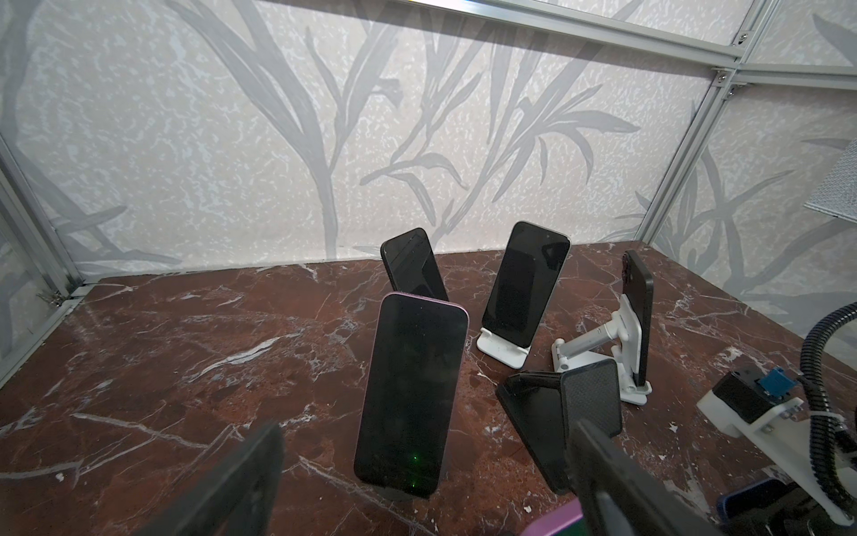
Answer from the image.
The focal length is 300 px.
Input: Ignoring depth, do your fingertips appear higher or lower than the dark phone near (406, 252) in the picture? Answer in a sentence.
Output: The fingertips are lower in the picture.
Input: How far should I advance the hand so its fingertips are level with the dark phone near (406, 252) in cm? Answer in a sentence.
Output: The forward distance from the fingertips along the gripper's pointing direction to the dark phone near (406, 252) is 23.9 cm.
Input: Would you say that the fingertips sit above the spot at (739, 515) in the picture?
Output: Yes.
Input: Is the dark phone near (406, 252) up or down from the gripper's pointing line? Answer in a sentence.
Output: In the gripper's own frame, the vertical direction toward the dark phone near (406, 252) is down.
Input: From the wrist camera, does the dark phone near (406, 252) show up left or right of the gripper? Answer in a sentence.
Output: To line up with the dark phone near (406, 252), the gripper must shift left.
